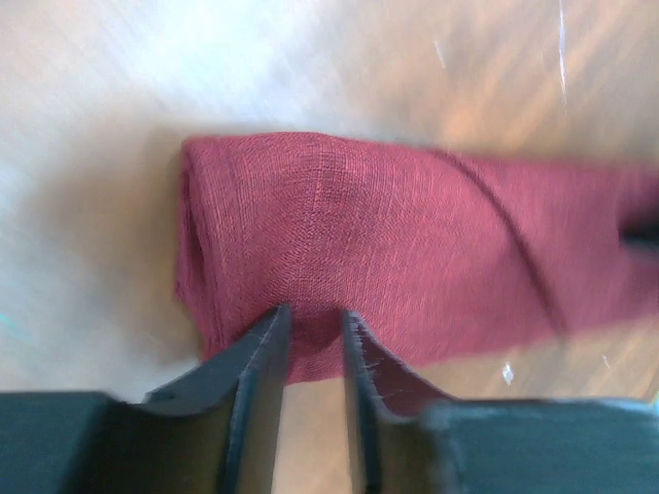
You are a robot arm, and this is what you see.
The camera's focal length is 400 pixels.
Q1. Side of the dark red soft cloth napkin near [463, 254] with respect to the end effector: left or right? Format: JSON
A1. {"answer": "right"}

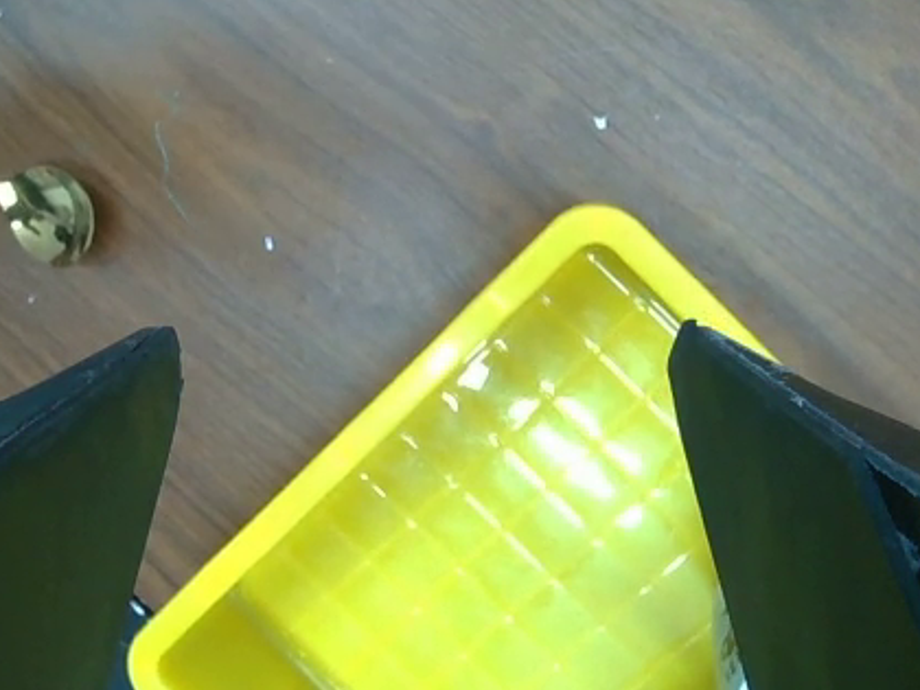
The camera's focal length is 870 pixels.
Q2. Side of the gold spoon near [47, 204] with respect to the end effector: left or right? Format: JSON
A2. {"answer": "left"}

